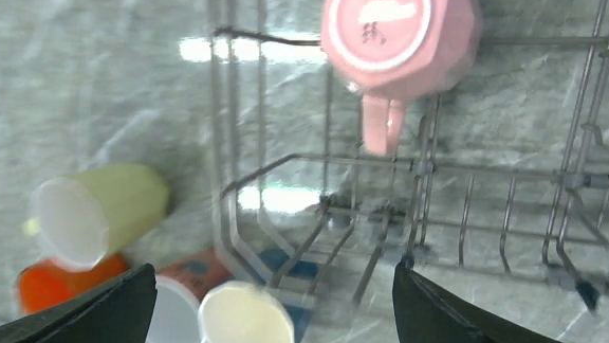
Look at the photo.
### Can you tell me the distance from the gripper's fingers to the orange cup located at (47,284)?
16.4 inches away.

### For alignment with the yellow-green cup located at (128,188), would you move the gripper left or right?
left

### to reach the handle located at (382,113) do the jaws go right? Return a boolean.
true

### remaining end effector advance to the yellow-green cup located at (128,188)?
Estimated 7.2 inches.

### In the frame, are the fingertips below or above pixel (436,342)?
The fingertips appear above pixel (436,342) in the frame.

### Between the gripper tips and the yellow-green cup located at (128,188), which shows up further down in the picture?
In the picture, the gripper tips appear further down.

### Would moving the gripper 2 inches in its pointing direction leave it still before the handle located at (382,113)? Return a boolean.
true

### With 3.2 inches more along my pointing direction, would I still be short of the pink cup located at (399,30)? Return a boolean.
true

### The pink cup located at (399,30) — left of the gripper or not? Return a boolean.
false

